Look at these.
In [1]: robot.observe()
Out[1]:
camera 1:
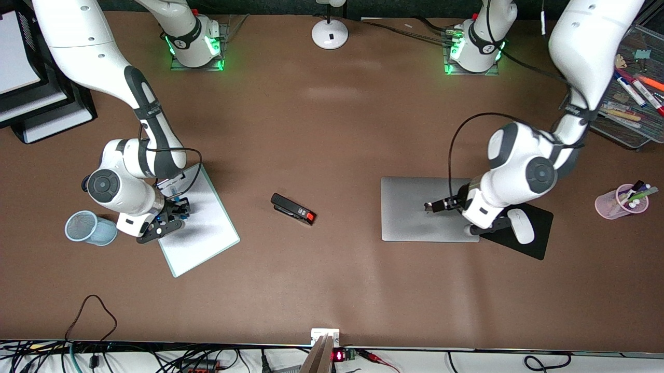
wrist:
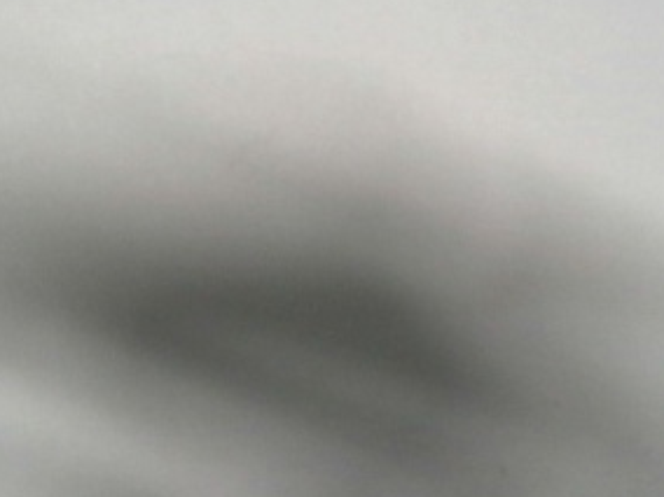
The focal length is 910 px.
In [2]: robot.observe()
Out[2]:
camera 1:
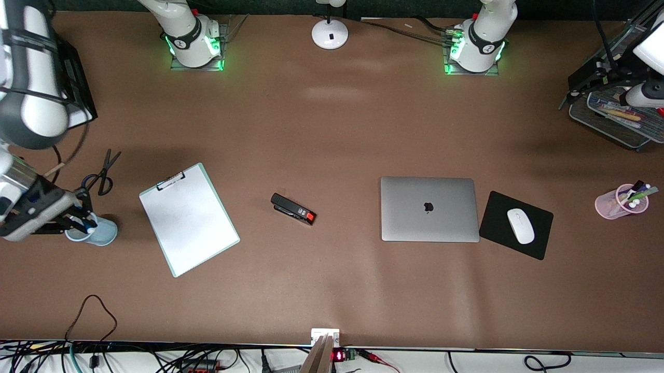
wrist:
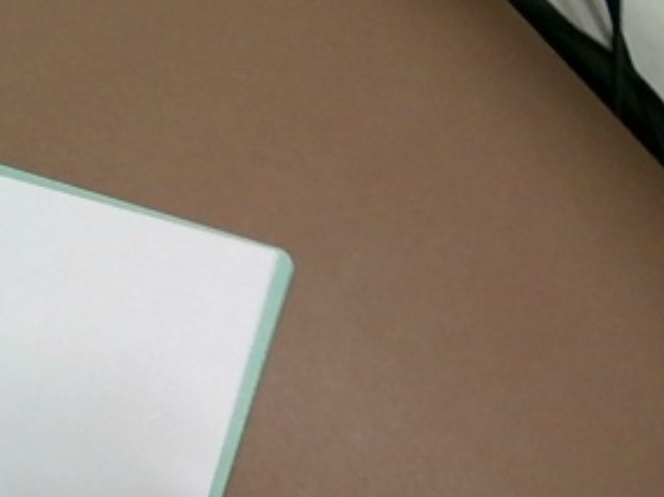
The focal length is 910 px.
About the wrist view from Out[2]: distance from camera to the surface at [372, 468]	42.1 cm
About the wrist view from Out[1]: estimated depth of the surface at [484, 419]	15.7 cm
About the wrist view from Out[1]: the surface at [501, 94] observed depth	15.2 cm
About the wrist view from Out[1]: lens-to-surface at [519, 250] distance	15.4 cm
